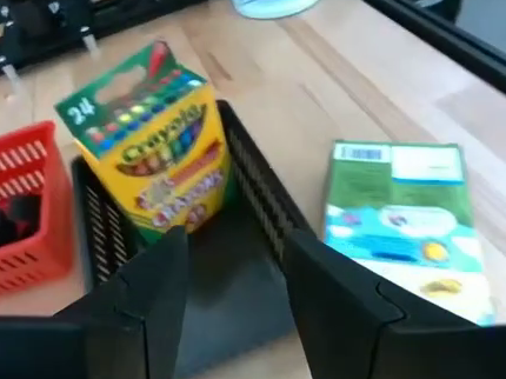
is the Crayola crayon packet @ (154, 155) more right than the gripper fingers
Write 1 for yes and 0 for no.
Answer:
0
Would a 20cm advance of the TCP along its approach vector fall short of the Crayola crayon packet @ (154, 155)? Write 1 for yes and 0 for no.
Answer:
0
